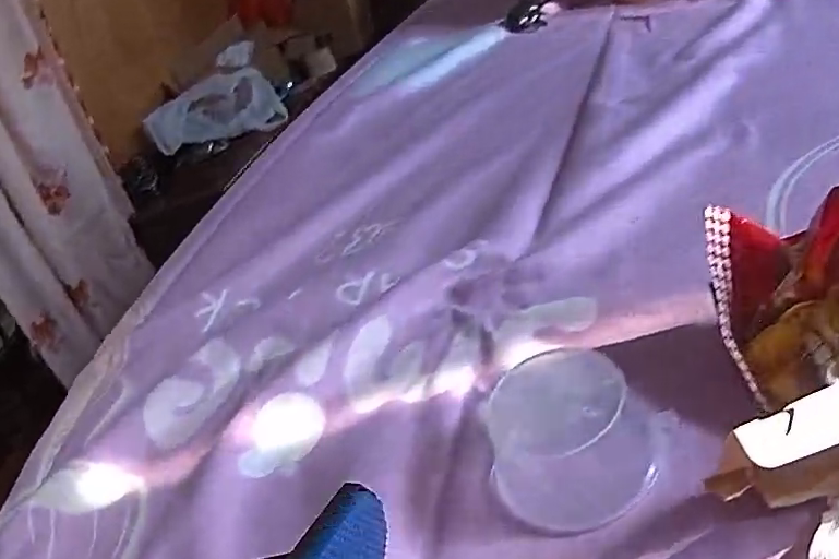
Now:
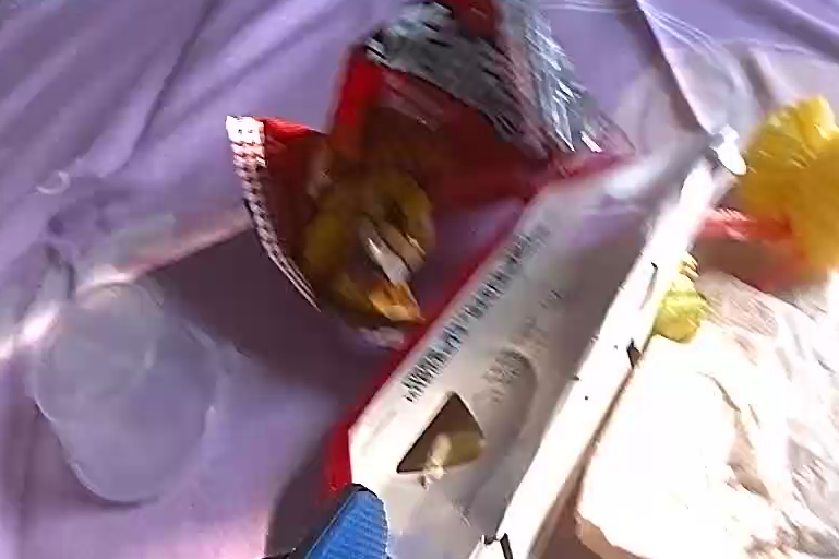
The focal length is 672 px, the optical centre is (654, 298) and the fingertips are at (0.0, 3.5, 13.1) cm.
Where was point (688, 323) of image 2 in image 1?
out of view
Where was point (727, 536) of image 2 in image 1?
out of view
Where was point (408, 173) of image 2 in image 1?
out of view
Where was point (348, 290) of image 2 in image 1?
[786, 389]
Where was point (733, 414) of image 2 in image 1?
out of view
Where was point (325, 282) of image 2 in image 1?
[766, 376]
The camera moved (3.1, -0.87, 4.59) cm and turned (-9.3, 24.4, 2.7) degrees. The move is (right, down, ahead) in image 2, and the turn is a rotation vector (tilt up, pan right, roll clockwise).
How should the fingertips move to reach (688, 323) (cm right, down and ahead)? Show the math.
Same point in image 1: out of view, so can't triangulate
Estimated depth ≈ 13.7 cm
Right of the camera = (x − centre x) × depth ÷ focal length = (688 − 654) × 13.7 ÷ 672 = 0.7 cm
Down from the camera = (y − centre y) × depth ÷ focal length = (323 − 298) × 13.7 ÷ 672 = 0.5 cm
Offset = (right, down, depth) − fingertips = (0.7, 0.5, 13.7) − (0.0, 3.5, 13.1) = (0.7, -3.0, 0.6) cm
Between the fingers? no
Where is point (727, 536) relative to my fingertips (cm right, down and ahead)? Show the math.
Same point in image 1: out of view, so can't triangulate
Estimated depth ≈ 11.7 cm
Right of the camera ≈ 1.3 cm
Down from the camera ≈ 4.4 cm
Offset = (right, down, depth) − fingertips = (1.3, 4.4, 11.7) − (0.0, 3.5, 13.1) = (1.3, 0.9, -1.4) cm
Between the fingers? yes
